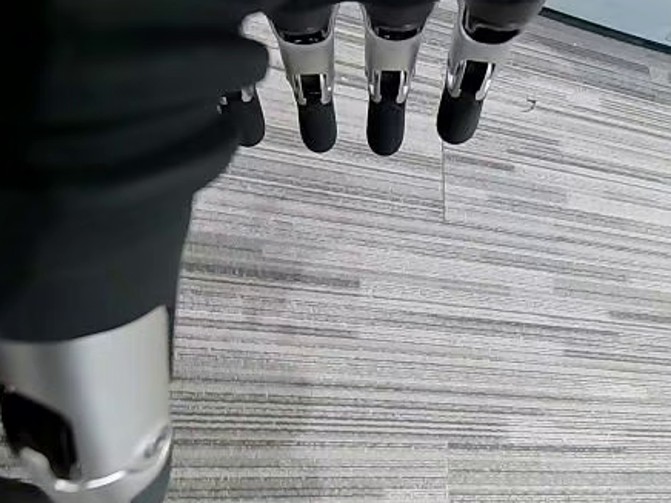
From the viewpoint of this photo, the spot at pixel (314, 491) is 20.8 inches away.
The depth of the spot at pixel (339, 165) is 26.1 inches.
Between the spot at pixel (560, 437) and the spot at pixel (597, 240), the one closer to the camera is the spot at pixel (560, 437).
